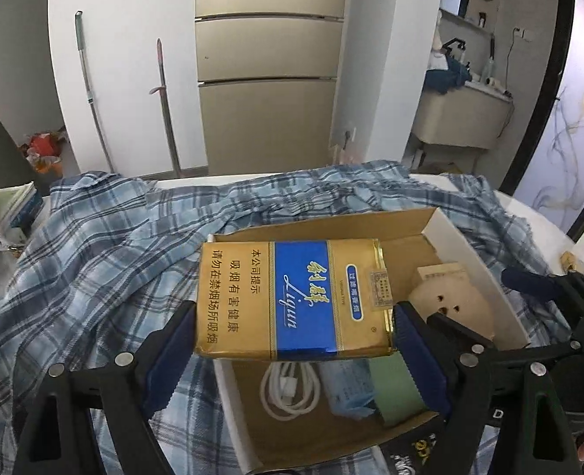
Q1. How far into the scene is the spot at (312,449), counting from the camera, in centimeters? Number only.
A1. 13.9

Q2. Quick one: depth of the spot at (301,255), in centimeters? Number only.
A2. 12.3

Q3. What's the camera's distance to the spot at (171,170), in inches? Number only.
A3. 61.3

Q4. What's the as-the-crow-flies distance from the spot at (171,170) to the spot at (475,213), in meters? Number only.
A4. 1.659

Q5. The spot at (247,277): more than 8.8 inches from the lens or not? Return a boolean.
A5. False

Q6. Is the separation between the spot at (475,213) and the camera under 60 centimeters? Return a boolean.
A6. True

